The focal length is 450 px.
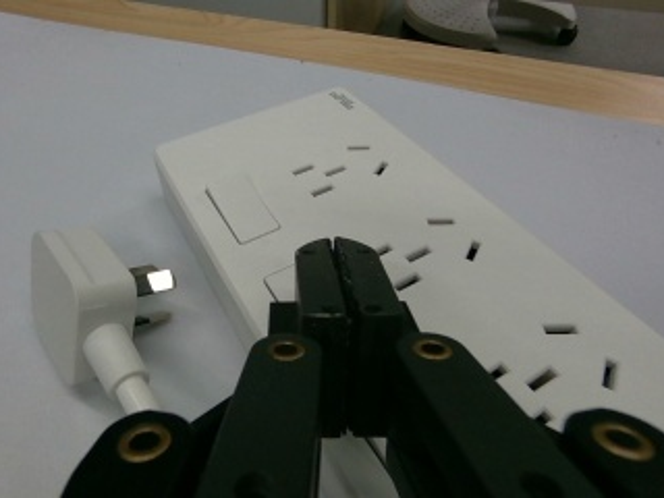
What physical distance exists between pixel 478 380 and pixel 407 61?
286 millimetres

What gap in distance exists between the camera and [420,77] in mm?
293

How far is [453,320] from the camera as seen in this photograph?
4.56 inches

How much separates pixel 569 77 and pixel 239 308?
0.912 ft

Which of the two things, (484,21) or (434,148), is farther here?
(484,21)

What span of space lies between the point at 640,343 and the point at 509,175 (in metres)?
0.098

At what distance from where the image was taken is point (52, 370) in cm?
12.8

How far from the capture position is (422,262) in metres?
0.128

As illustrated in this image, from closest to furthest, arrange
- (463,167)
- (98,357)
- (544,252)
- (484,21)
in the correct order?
(98,357)
(544,252)
(463,167)
(484,21)

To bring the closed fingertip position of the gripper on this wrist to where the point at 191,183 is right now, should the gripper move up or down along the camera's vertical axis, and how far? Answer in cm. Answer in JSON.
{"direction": "up", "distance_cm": 2.9}

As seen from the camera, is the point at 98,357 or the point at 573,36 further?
the point at 573,36

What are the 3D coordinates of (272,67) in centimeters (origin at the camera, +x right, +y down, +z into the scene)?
(-3.4, -10.4, 25.5)

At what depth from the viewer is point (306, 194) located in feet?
0.481

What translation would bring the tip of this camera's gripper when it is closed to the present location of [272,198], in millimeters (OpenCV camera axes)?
(-18, -23, 32)

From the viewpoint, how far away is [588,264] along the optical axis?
0.163m

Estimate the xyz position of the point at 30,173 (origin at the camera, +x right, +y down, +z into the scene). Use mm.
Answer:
(-135, -34, 190)

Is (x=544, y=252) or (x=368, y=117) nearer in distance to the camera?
(x=544, y=252)

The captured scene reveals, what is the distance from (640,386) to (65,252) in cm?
14.0

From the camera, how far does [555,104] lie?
0.894ft

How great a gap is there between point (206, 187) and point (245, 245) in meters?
0.031

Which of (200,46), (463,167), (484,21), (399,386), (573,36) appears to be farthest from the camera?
(573,36)

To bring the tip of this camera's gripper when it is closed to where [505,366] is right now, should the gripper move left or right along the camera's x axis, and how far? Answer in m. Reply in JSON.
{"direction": "right", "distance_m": 0.041}

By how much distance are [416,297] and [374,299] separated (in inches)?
1.71

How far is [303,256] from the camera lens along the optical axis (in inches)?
3.86

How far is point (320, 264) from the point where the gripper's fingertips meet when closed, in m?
0.019

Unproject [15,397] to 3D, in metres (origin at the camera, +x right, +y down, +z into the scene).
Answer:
(-0.091, 0.043, 0.122)

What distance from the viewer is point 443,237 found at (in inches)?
5.31
